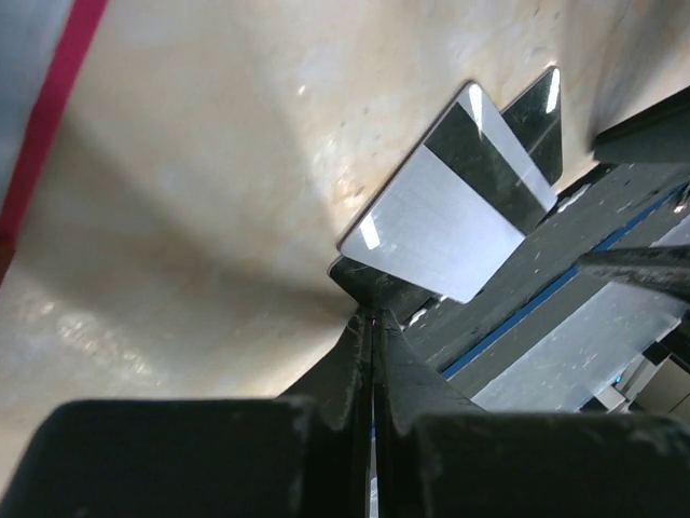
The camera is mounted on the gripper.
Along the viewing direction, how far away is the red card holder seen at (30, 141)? roughly 6.7 centimeters
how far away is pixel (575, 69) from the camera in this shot roughly 13.2 centimeters
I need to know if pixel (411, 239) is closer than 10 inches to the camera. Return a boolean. true
